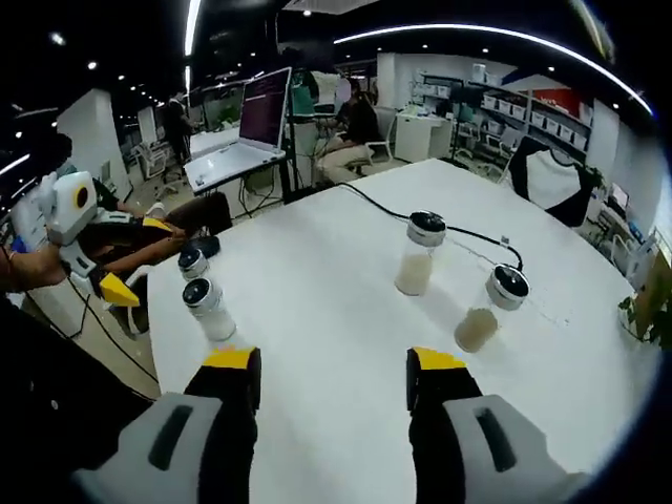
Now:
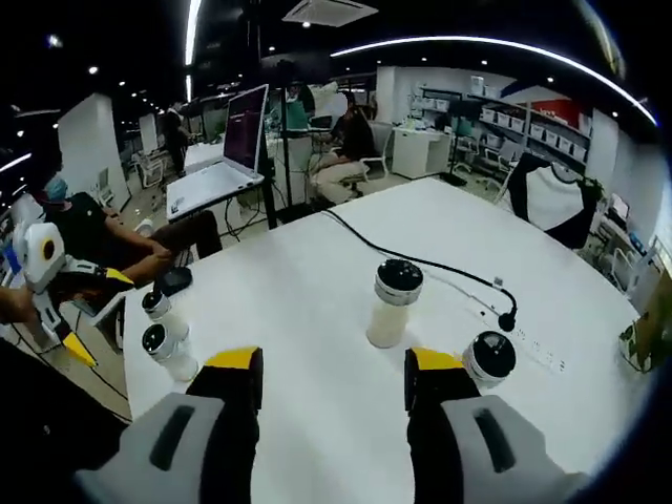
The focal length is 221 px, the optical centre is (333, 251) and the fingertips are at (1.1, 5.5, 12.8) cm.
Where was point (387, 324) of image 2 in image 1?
[415, 273]
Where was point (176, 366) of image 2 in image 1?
[214, 324]
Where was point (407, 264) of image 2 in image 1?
[432, 215]
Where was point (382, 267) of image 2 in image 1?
[412, 216]
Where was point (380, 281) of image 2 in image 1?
[412, 224]
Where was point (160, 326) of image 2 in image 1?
[202, 279]
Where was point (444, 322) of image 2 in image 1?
[460, 277]
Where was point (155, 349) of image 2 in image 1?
[198, 301]
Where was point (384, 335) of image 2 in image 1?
[413, 283]
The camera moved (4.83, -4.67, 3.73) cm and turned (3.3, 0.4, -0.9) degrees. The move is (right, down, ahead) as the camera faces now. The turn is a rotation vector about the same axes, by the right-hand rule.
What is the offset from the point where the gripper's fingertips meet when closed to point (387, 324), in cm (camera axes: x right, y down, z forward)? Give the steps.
In image 1: (415, 273)
Lens distortion: too large to triangulate
Depth ≈ 25.9 cm
Right of the camera ≈ 6.8 cm
Down from the camera ≈ 9.2 cm
Offset = (right, down, depth) - fingertips = (6.8, 9.2, 25.9) - (1.1, 5.5, 12.8) = (5.7, 3.7, 13.1) cm
Between the fingers? no
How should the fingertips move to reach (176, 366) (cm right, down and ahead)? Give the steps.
In image 1: (214, 324)
Lens distortion: too large to triangulate
Depth ≈ 20.8 cm
Right of the camera ≈ -20.6 cm
Down from the camera ≈ 15.3 cm
Offset = (right, down, depth) - fingertips = (-20.6, 15.3, 20.8) - (1.1, 5.5, 12.8) = (-21.7, 9.8, 8.0) cm
Between the fingers? no
